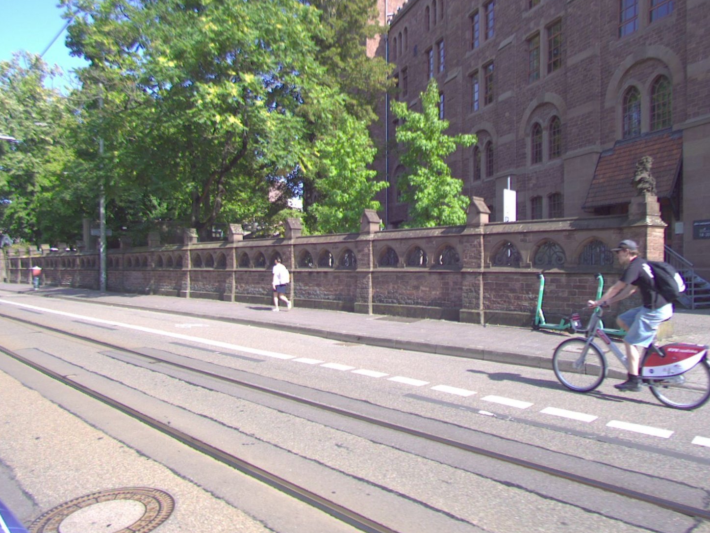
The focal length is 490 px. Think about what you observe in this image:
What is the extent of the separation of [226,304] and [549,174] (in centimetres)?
1527

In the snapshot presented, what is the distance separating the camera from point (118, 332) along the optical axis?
11602 mm

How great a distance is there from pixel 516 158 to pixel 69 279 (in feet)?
91.8

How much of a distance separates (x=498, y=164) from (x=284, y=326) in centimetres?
1726

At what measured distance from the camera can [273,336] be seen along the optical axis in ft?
36.3

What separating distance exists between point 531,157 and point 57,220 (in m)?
39.5

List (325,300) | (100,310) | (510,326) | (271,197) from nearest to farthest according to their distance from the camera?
(510,326) < (325,300) < (100,310) < (271,197)

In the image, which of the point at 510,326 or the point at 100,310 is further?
the point at 100,310

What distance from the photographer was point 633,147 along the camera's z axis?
701 inches

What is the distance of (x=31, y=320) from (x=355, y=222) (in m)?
10.1

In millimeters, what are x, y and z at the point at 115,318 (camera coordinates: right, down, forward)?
(-7261, 1534, 15376)

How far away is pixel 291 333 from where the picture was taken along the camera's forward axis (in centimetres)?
1186

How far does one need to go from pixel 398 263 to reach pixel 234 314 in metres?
5.27

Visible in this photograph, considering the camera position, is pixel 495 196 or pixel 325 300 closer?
pixel 325 300

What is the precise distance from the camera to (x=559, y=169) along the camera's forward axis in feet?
70.9

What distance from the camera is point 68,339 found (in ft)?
34.7

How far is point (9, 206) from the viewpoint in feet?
165

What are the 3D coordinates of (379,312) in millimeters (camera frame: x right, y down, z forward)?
(692, 1209, 13311)

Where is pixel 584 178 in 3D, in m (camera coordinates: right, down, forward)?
(9.43, -3.50, 19.58)

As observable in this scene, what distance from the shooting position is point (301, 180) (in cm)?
2906

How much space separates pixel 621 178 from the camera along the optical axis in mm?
17718

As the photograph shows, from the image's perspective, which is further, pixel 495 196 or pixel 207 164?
pixel 495 196

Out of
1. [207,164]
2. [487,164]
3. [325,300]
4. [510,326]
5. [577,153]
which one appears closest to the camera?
[510,326]
